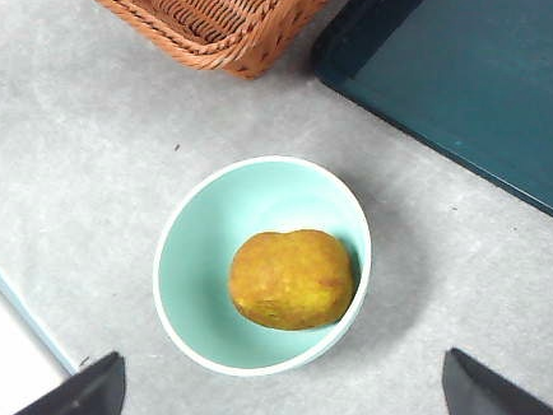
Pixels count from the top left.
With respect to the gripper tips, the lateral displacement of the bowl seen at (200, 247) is 50 millimeters to the left.
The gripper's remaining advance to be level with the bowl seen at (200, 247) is 212 millimeters.
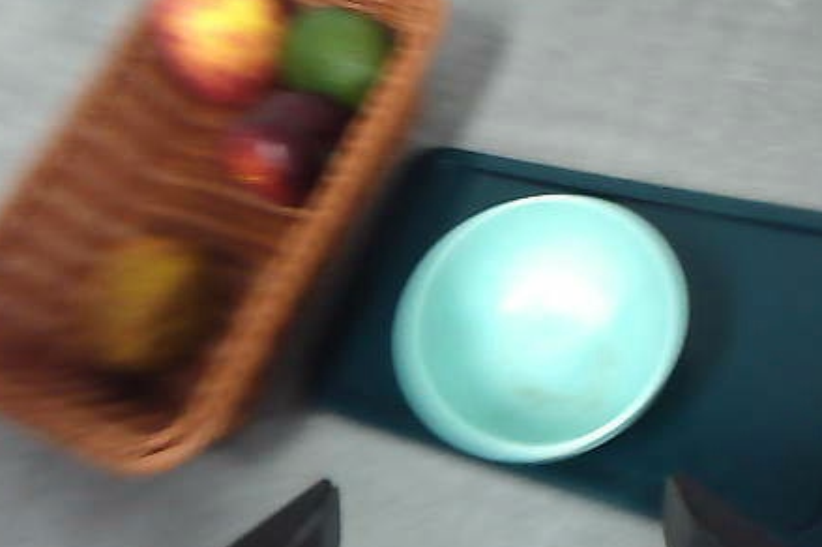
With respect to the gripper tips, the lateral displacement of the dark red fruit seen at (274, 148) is 115 millimeters to the left.
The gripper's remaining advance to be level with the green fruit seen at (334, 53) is 368 millimeters.
